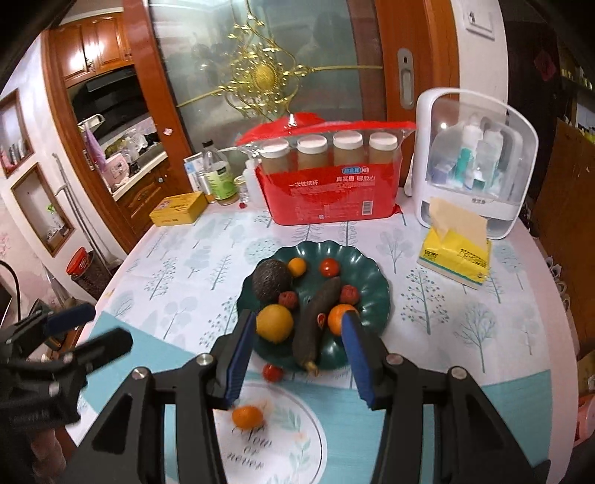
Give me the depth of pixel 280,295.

roughly 350 mm

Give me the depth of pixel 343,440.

roughly 212 mm

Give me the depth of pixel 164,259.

roughly 516 mm

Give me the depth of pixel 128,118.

roughly 1347 mm

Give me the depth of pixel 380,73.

roughly 384 mm

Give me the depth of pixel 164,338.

roughly 353 mm

